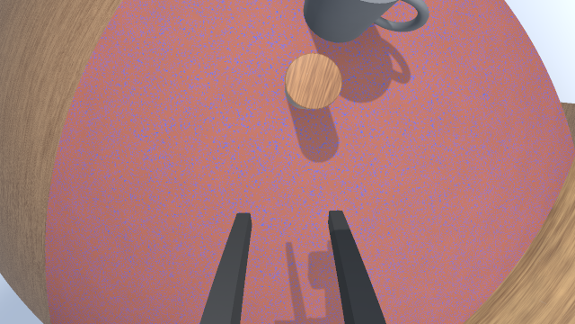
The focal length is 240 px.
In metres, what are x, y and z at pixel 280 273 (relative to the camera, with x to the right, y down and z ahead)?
(-0.009, 0.143, 0.287)

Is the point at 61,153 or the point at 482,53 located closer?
the point at 482,53

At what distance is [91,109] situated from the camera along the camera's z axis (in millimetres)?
236

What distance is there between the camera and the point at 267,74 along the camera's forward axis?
0.768 feet

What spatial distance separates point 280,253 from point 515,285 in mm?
491

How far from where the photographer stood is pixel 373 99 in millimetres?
240

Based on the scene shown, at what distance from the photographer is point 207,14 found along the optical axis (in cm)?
21.7

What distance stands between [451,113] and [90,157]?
0.473m

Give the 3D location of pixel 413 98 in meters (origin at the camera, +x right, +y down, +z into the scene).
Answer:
(0.143, -0.072, 0.240)

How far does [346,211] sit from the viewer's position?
0.880ft

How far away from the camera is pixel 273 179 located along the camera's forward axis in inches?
10.19

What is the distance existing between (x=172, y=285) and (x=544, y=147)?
2.185ft

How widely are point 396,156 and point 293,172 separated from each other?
0.119 meters

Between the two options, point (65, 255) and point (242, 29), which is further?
point (65, 255)

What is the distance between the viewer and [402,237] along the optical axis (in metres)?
0.278

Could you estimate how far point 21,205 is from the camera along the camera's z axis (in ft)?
3.939
